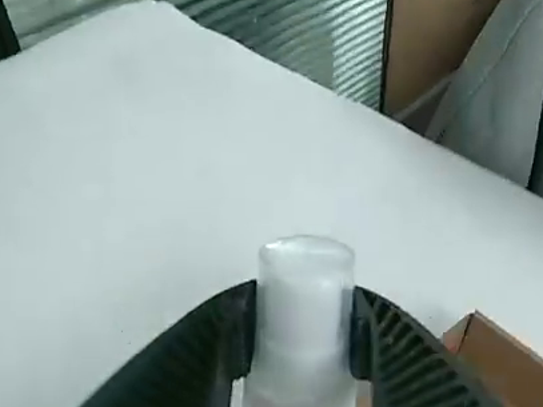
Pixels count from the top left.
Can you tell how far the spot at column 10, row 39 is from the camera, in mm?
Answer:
Around 738 mm.
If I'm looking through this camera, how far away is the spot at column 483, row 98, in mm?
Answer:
Around 560 mm.
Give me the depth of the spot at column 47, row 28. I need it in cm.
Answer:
Around 77.5 cm.
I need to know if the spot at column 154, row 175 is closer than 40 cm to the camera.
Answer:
No.
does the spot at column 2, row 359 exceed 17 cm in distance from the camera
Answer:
Yes.
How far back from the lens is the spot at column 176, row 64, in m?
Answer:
Around 0.646 m.
